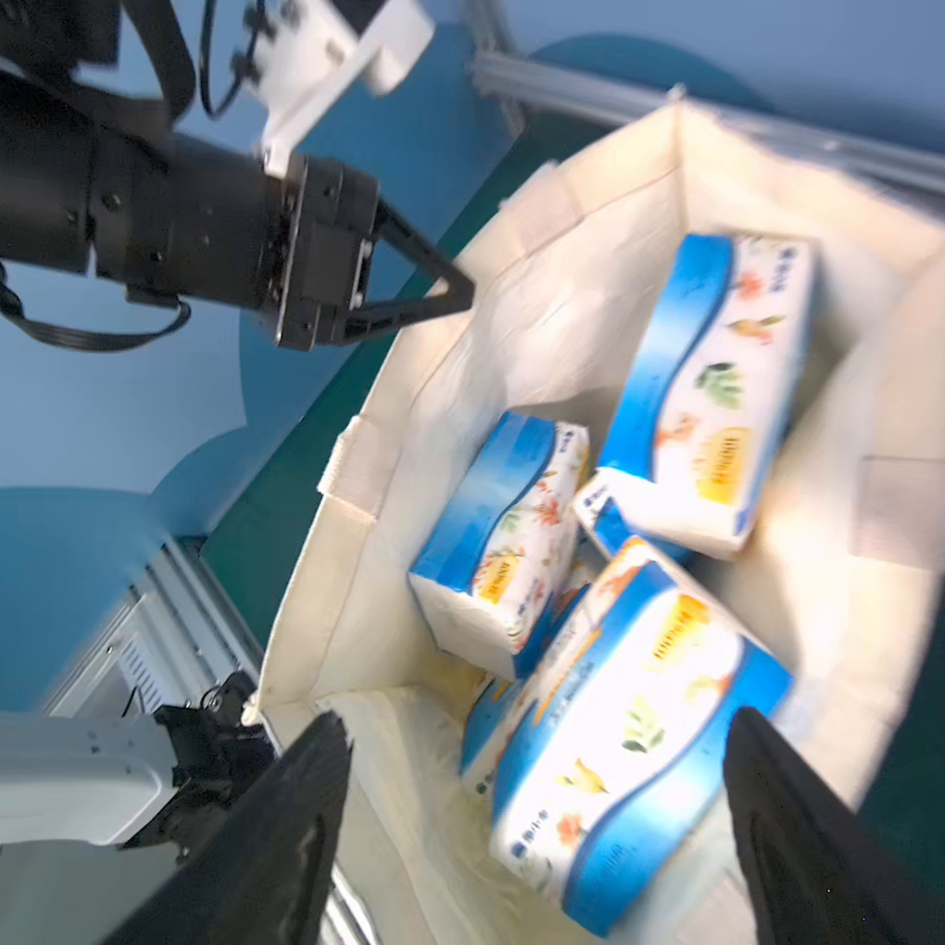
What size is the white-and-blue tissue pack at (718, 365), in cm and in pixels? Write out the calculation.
Physical size ~ 15.9 cm
Edge pixels: (660, 536), (763, 236)
Size in the image = sqrt((763 - 660)**2 + (536 - 236)**2) = 317 px
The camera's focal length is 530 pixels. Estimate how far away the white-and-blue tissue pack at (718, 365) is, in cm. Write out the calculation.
Depth = focal length * physical size / size in the image = 530 * 15.9 / 317 = 26.6 cm
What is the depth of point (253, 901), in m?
0.06
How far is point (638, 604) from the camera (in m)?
0.24
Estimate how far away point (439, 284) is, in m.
0.27
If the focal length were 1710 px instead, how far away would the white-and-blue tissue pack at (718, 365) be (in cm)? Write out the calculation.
Depth = focal length * physical size / size in the image = 1710 * 15.9 / 317 = 85.8 cm
